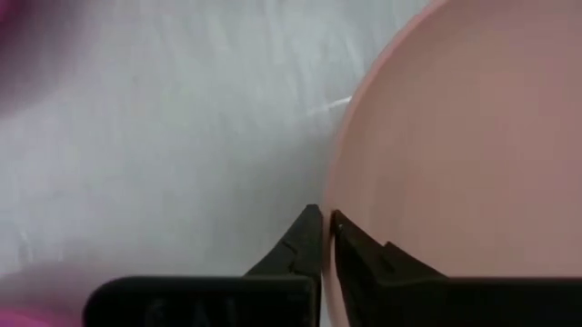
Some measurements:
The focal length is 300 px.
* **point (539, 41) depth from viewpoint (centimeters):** 13.1
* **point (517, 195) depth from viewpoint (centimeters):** 14.4
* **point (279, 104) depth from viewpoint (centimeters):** 13.7
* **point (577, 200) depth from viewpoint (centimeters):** 14.1
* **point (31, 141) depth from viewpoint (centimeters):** 15.1
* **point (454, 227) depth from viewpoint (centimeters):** 14.2
